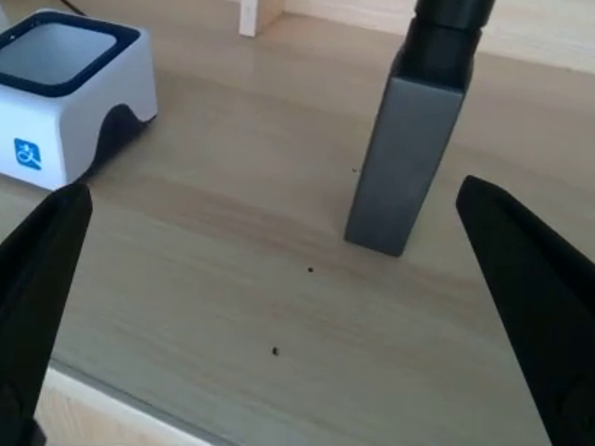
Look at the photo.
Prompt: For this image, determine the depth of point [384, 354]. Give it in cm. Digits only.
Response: 22.4

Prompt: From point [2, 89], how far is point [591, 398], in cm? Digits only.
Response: 28.5

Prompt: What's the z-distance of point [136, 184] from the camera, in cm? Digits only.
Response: 28.8

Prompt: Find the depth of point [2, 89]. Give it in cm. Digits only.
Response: 24.4

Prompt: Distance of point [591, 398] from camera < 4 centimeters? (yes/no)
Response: No.

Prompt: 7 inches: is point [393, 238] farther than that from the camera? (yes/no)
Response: Yes.

